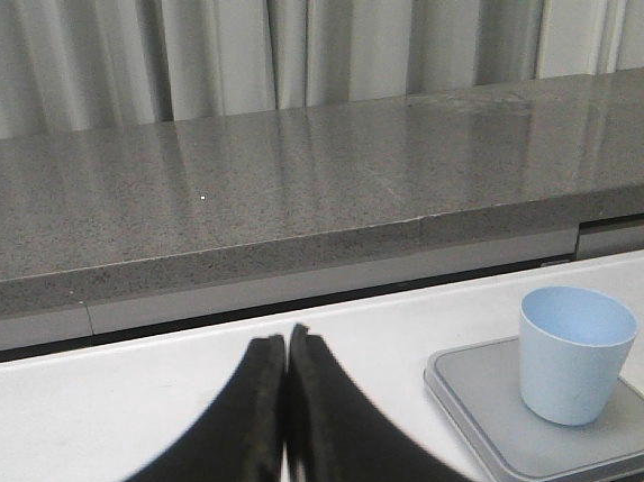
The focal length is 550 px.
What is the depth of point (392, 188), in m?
0.704
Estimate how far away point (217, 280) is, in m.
0.599
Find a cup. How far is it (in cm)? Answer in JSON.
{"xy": [576, 354], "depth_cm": 37.2}
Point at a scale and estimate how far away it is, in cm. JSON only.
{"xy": [487, 421], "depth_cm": 42.1}
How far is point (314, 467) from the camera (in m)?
0.078
